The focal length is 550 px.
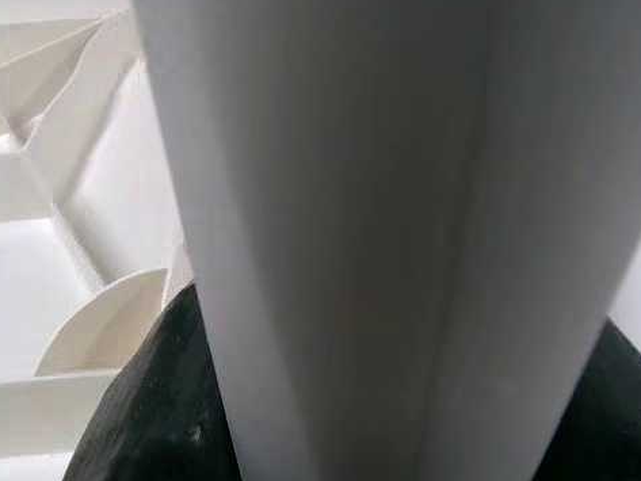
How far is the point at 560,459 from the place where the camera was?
6.2 centimetres

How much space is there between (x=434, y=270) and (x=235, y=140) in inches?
0.85

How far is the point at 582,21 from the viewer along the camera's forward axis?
4.1cm

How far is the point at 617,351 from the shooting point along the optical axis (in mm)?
65

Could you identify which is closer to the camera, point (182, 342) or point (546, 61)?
point (546, 61)

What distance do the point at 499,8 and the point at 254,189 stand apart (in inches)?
0.98

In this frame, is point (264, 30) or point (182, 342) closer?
point (264, 30)

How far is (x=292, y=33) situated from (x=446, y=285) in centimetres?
2.7

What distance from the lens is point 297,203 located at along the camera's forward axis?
0.049m

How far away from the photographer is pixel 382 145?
0.045m

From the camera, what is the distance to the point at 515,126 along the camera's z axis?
0.146 feet

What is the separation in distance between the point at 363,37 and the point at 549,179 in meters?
0.020

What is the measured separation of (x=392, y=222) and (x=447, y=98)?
12 millimetres

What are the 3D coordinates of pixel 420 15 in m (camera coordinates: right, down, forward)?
(0.007, -0.017, 0.040)

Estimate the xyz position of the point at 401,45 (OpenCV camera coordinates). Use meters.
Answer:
(0.006, -0.015, 0.041)

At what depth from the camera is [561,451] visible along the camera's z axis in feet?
0.203

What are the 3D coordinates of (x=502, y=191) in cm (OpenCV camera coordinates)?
(1.6, -0.4, 4.7)

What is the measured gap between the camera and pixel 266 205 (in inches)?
1.97

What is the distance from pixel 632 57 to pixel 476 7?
0.014 meters

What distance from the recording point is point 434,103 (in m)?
0.043
